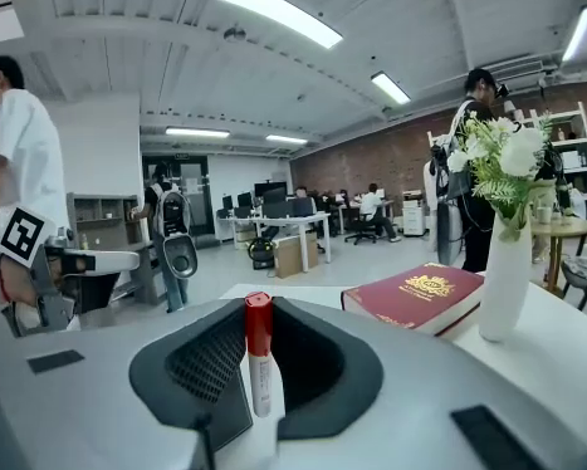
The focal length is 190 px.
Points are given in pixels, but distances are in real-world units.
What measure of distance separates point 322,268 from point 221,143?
3.469m

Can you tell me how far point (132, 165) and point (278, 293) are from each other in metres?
2.602

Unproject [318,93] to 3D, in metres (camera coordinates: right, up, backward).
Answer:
(0.541, 2.473, -2.846)

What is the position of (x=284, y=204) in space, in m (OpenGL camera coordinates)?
(-0.119, 0.434, -2.670)

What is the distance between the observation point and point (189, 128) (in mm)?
2493

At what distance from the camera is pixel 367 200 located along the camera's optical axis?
375.1cm

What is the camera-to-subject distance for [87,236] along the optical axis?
1196 mm

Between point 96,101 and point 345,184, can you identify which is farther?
point 345,184

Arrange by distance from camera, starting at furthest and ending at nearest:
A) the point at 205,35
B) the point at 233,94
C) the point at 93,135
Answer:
1. the point at 233,94
2. the point at 93,135
3. the point at 205,35

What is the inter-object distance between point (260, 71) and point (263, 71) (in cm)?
3.6

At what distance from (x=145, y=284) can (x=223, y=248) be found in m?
2.636

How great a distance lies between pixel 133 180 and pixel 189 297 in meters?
1.678

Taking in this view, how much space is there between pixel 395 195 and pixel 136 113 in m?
5.160

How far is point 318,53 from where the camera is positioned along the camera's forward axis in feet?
5.943

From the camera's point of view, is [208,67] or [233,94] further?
[233,94]

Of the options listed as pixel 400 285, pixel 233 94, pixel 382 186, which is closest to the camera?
pixel 400 285

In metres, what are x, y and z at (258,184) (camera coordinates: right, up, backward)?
(-0.857, 1.259, -4.527)

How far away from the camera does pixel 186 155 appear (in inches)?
147.10

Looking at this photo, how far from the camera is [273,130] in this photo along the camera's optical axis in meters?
4.046

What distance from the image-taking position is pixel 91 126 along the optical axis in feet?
4.296

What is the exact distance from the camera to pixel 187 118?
108.55 inches

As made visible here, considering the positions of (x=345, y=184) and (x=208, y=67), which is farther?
(x=345, y=184)

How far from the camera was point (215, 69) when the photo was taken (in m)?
1.760
